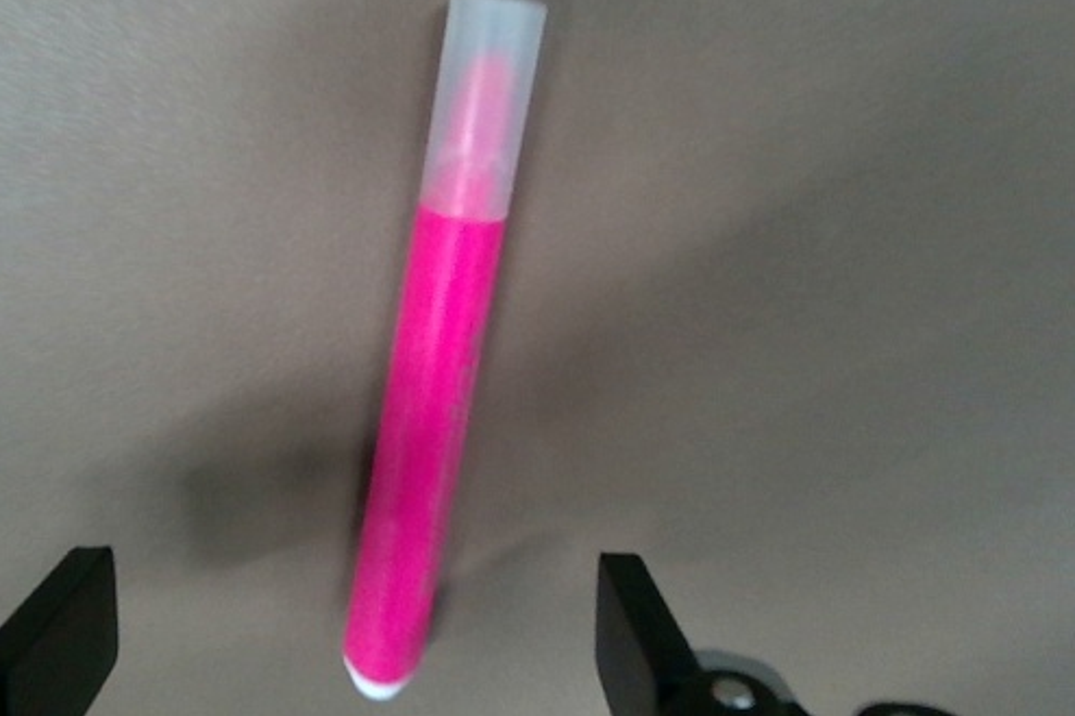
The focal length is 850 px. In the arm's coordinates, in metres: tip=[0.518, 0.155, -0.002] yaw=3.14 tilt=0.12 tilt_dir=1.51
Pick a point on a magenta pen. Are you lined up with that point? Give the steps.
Magenta pen: pixel (438, 375)
Going straight down, the gripper lands at: (365, 575)
Gap right in the picture ~ 0.014 m
Gap up in the picture ~ 0.045 m
Picture right, in the arm's axes = (cos(yaw), sin(yaw)) = (cos(3.14), sin(3.14)) = (-1.000, 0.002)
Picture up, in the arm's axes = (-sin(yaw), cos(yaw)) = (-0.002, -1.000)
Move = gap right * picture right + gap up * picture up = 0.014 * (-1.000, 0.002) + 0.045 * (-0.002, -1.000) = (-0.014, -0.045) m
Goal = tip + move = (0.518, 0.155) + (-0.014, -0.045) = (0.504, 0.110) m
Length of the move = sqrt((-0.014)**2 + (-0.045)**2) = 0.047 m
Lined up (within 0.02 m)? 0.047 >= 0.02, so no
